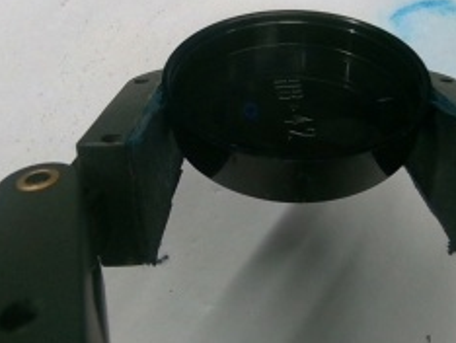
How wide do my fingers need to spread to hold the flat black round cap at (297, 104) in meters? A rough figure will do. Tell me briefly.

Best guess: 0.05 m.

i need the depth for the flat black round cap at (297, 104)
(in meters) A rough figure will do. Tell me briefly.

It's about 0.10 m away.

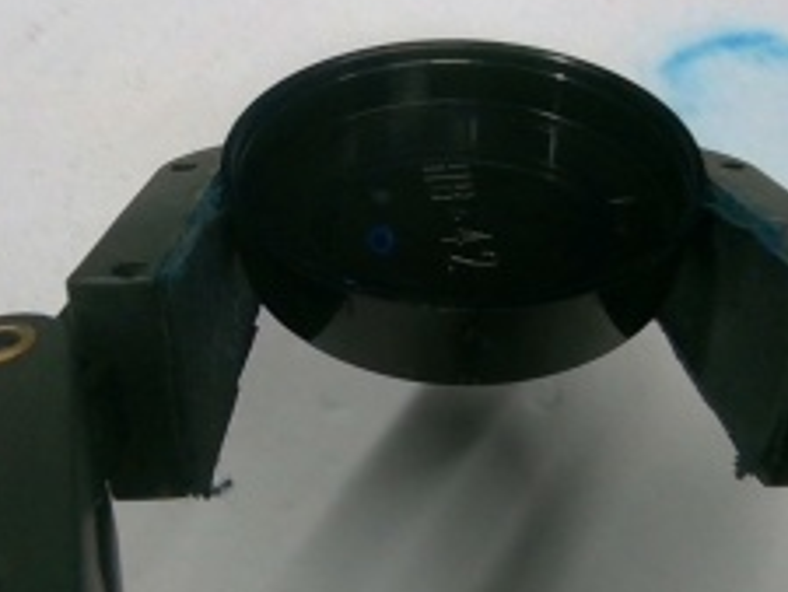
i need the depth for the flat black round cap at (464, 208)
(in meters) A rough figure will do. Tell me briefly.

It's about 0.09 m away.

